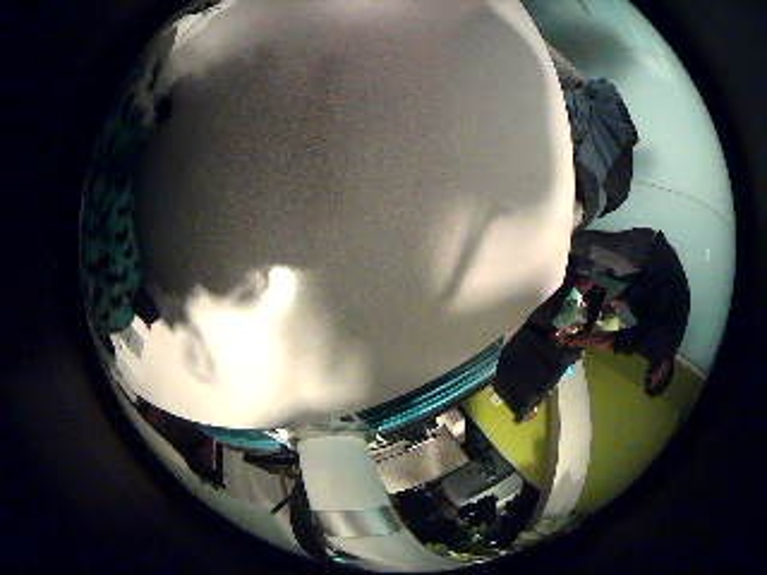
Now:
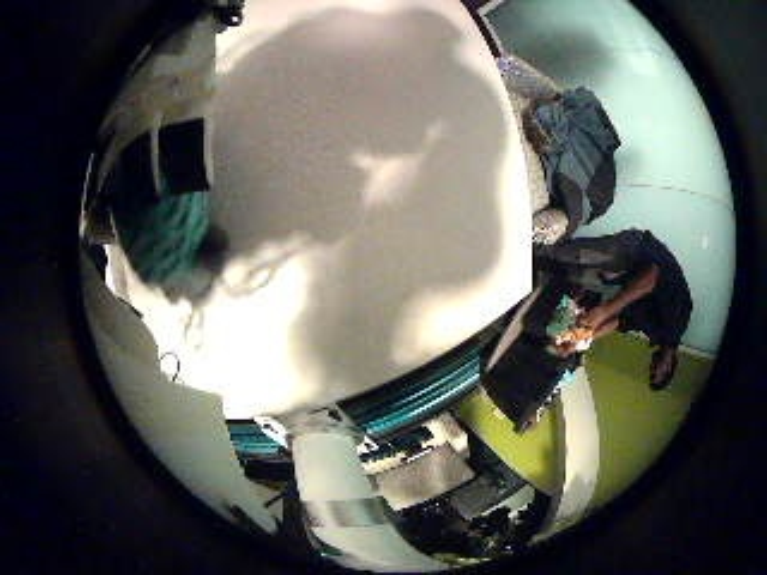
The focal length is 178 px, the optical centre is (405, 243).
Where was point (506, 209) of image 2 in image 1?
[557, 192]
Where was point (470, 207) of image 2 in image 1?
[529, 183]
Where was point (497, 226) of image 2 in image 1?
[549, 210]
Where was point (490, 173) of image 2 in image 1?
[546, 147]
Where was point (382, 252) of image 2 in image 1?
[429, 234]
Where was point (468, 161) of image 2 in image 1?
[529, 128]
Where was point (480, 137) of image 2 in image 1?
[537, 104]
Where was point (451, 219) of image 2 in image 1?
[511, 195]
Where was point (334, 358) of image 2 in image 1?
[352, 373]
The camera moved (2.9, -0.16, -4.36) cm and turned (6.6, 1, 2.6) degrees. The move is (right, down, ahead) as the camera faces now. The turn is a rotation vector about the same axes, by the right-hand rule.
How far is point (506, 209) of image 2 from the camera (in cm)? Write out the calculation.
Same point in image 1: (557, 192)
Lens distortion: too large to triangulate
Depth ≈ 19.3 cm
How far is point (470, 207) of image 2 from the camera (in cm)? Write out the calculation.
Same point in image 1: (529, 183)
Lens distortion: too large to triangulate
Depth ≈ 16.8 cm
